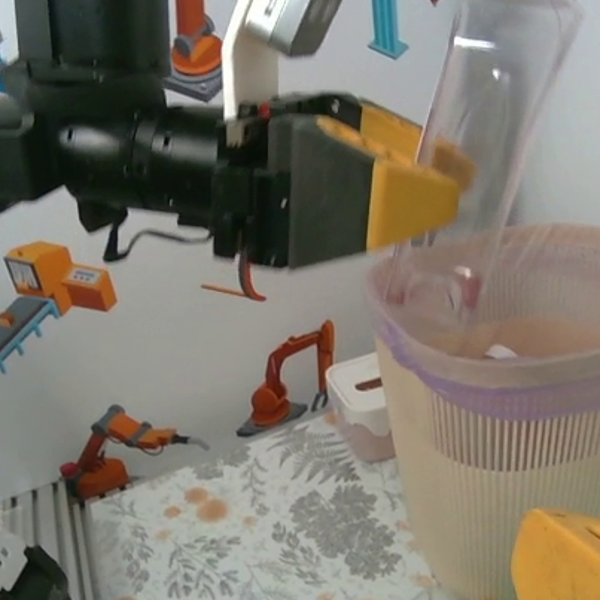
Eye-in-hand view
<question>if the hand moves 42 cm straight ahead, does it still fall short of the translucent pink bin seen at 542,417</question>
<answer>No</answer>
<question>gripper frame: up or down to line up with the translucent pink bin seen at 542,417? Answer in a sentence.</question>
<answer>In the gripper frame, pointing straight at the translucent pink bin seen at 542,417 requires the gripper to move down.</answer>
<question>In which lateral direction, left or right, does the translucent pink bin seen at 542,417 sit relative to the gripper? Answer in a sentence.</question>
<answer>Measured against the claw, the translucent pink bin seen at 542,417 lies right.</answer>
